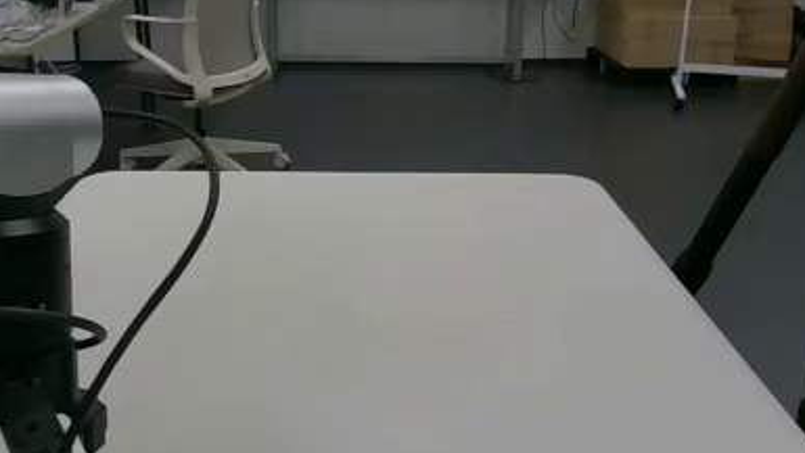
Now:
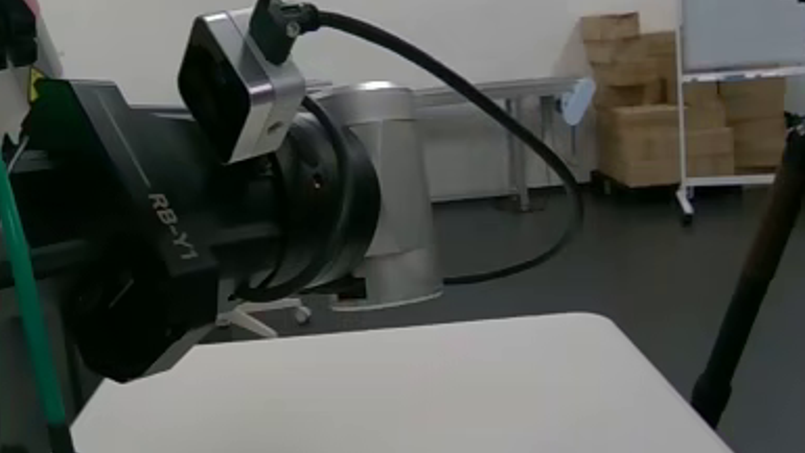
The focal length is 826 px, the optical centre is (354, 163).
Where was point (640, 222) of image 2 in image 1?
[631, 103]
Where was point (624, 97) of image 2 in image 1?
out of view
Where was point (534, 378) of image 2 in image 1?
[516, 235]
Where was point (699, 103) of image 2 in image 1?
out of view
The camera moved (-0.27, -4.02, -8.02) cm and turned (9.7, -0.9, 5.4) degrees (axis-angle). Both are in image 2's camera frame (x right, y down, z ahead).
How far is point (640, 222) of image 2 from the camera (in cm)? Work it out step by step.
Same point in image 1: (631, 103)
Lens distortion: small
Corrected for the turn = (631, 103) rotated by (-9.7, 0.9, -5.4) degrees = (645, 216)
Shift in y = 216 − 222 = -6 px, too small to triangulate
Estimated depth ≈ 470.6 cm
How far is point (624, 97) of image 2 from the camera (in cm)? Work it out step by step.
Same point in image 1: out of view, so can't triangulate
Estimated depth ≈ 521.7 cm
